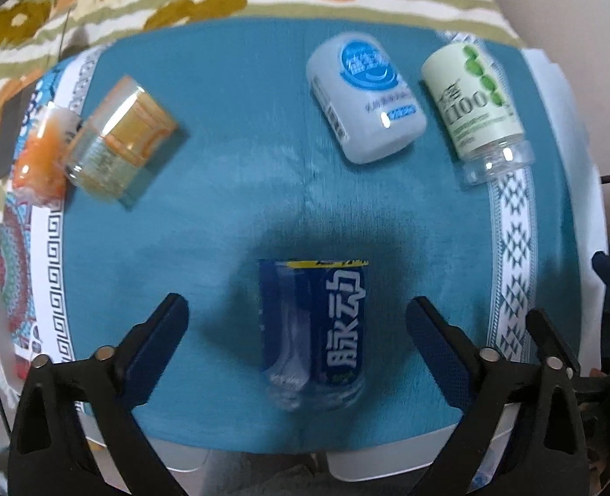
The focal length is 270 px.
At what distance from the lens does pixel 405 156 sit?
18.8cm

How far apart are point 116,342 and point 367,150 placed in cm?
24.2

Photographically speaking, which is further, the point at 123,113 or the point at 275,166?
the point at 275,166

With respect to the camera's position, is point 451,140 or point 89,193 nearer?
point 89,193

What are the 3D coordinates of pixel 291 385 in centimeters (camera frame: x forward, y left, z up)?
(12.6, 0.7, -7.1)

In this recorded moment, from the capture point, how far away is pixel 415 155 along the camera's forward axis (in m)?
0.189

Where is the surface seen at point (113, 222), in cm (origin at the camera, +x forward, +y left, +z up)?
(17.6, 15.4, 1.7)

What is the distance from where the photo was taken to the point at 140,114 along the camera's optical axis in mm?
129

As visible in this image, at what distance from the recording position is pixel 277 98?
18.3 centimetres

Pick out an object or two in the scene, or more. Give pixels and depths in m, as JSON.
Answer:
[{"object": "blue cup", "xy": [316, 330], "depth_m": 0.122}]

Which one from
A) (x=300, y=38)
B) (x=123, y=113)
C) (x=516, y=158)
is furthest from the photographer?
(x=300, y=38)

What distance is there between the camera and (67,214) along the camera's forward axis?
0.566ft

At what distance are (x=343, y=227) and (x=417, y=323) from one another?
0.097m

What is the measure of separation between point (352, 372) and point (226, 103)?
0.203 meters

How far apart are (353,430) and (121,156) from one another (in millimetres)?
268

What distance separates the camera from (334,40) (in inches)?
4.97

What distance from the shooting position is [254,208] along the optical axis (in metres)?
0.183

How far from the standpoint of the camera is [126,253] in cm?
17.7
